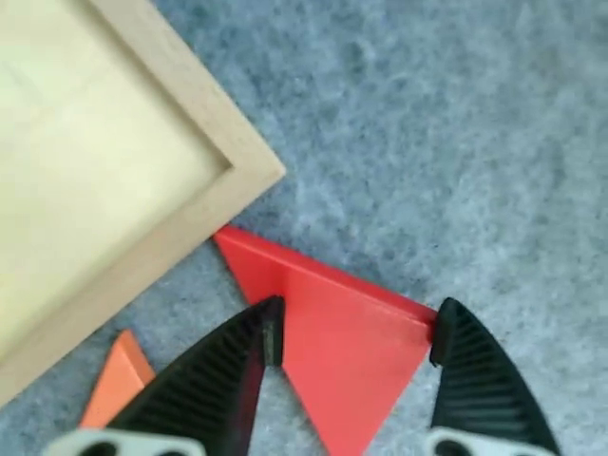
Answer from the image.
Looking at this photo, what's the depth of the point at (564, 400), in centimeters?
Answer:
14.2
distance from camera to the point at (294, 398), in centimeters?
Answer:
13.9
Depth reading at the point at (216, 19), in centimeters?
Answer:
10.0
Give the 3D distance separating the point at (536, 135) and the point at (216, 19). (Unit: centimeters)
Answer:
8.4
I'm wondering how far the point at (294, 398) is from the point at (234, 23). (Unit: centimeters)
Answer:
11.1
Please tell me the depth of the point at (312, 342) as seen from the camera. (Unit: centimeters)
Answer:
11.8
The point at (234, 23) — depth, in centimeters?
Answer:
10.0
